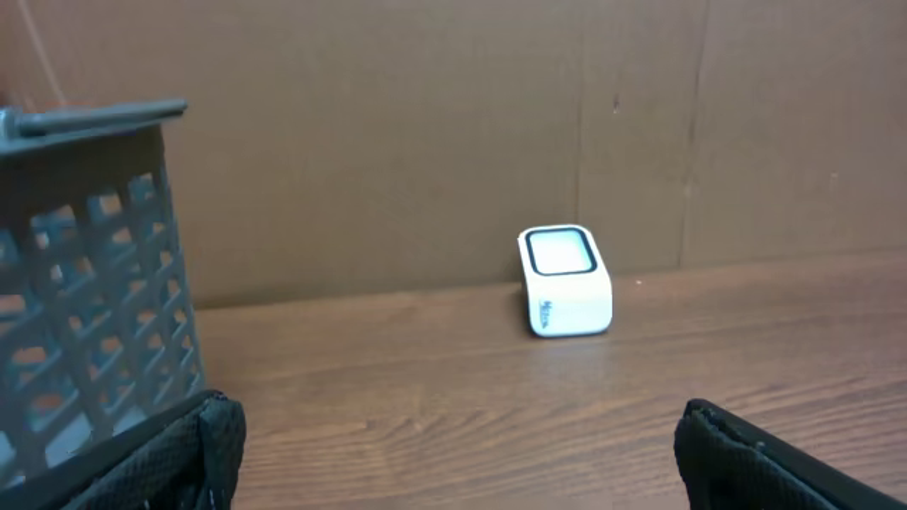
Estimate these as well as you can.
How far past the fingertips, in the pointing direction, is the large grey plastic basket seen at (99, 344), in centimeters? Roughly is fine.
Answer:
12
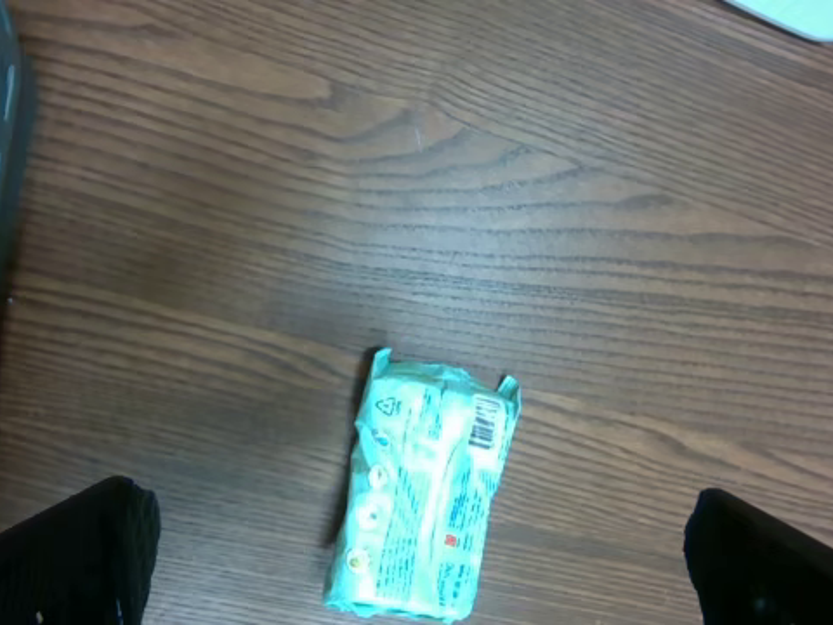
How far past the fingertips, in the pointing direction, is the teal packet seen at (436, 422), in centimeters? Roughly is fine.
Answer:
15
